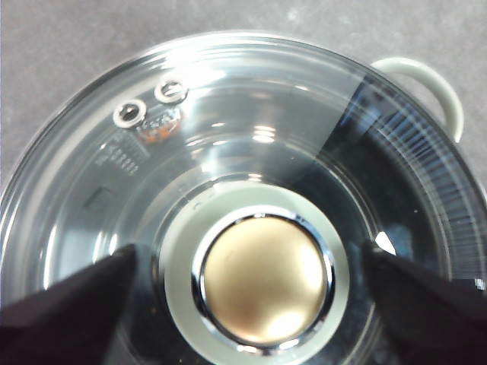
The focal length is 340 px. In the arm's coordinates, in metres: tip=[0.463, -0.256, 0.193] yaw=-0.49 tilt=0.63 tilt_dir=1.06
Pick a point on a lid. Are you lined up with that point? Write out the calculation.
Lid: pixel (236, 138)
Spot straight below the gripper: (249, 252)
Offset right in the picture ≈ -0.006 m
Offset up in the picture ≈ 0.062 m
Picture right, in the arm's axes = (cos(yaw), sin(yaw)) = (cos(-0.49), sin(-0.49)) = (0.882, -0.471)
Picture up, in the arm's axes = (-sin(yaw), cos(yaw)) = (0.471, 0.882)
Move = offset right * picture right + offset up * picture up = -0.006 * (0.882, -0.471) + 0.062 * (0.471, 0.882) = (0.024, 0.058) m
Goal = tip + move = (0.463, -0.256) + (0.024, 0.058) = (0.487, -0.198) m
Distance to move = sqrt(0.024^2 + 0.058^2) = 0.063 m
Lined up (within 0.02 m)? 0.063 >= 0.02, so no
